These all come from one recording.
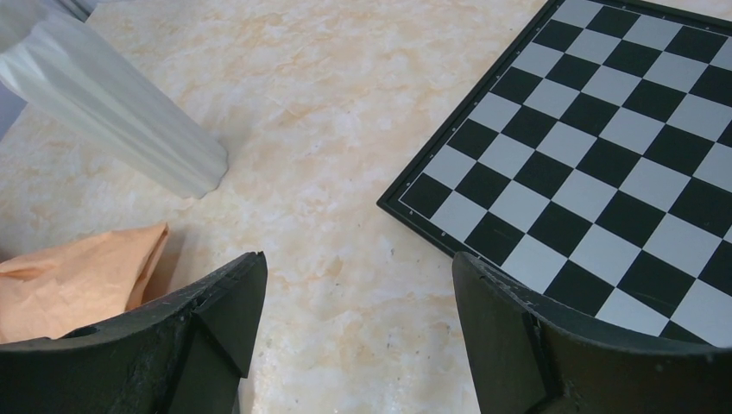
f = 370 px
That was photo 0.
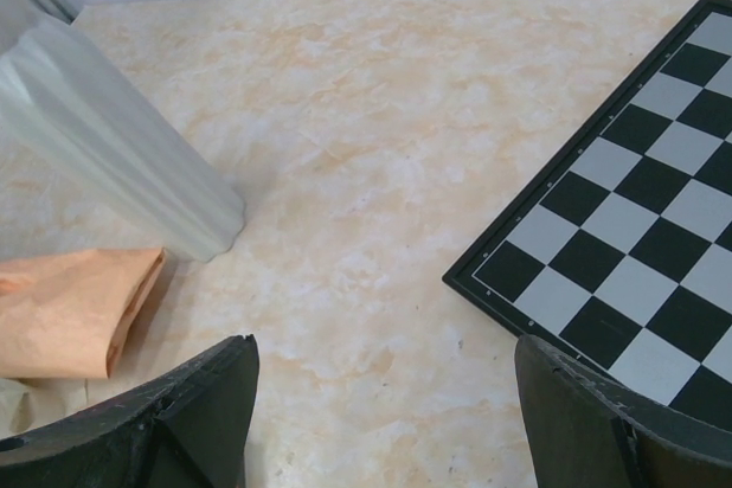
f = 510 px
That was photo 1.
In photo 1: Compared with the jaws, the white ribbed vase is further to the left in the image.
